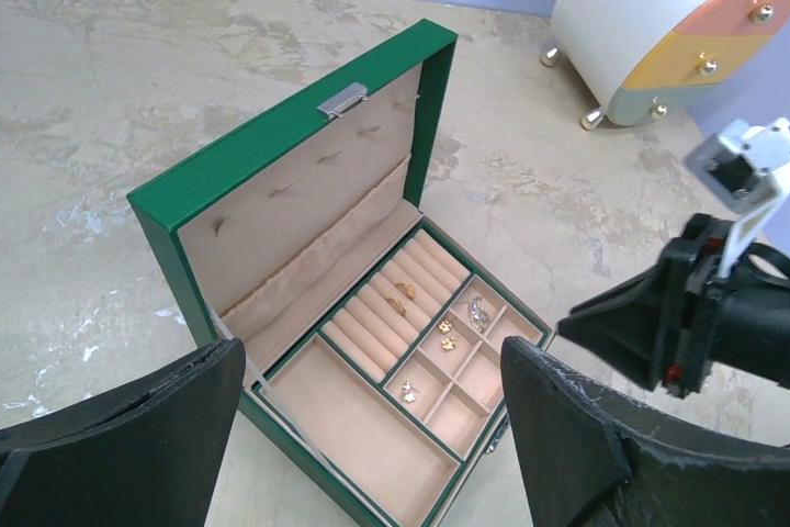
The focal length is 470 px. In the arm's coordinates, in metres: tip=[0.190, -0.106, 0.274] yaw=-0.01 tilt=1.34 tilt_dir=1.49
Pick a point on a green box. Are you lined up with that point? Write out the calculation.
Green box: at (290, 231)
Going straight down, the gripper lands at: (289, 445)
Offset right in the picture ~ -0.023 m
Offset up in the picture ~ 0.118 m
Picture right, in the arm's axes = (cos(yaw), sin(yaw)) = (cos(-0.01), sin(-0.01)) = (1.000, -0.010)
Picture up, in the arm's axes = (-sin(yaw), cos(yaw)) = (0.010, 1.000)
Move = offset right * picture right + offset up * picture up = -0.023 * (1.000, -0.010) + 0.118 * (0.010, 1.000) = (-0.022, 0.118) m
Target = tip + move = (0.190, -0.106) + (-0.022, 0.118) = (0.168, 0.012) m
Distance to move = sqrt((-0.022)**2 + 0.118**2) = 0.120 m
Lined up (within 0.02 m)? 0.120 >= 0.02, so no
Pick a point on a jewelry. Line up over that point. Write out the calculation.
Jewelry: at (406, 288)
Going straight down, the gripper lands at: (289, 445)
Offset right in the picture ~ 0.083 m
Offset up in the picture ~ 0.130 m
Picture right, in the arm's axes = (cos(yaw), sin(yaw)) = (cos(-0.01), sin(-0.01)) = (1.000, -0.010)
Picture up, in the arm's axes = (-sin(yaw), cos(yaw)) = (0.010, 1.000)
Move = offset right * picture right + offset up * picture up = 0.083 * (1.000, -0.010) + 0.130 * (0.010, 1.000) = (0.084, 0.129) m
Target = tip + move = (0.190, -0.106) + (0.084, 0.129) = (0.274, 0.023) m
Distance to move = sqrt(0.084**2 + 0.129**2) = 0.154 m
Lined up to begin with (within 0.02 m)? 0.154 >= 0.02, so no
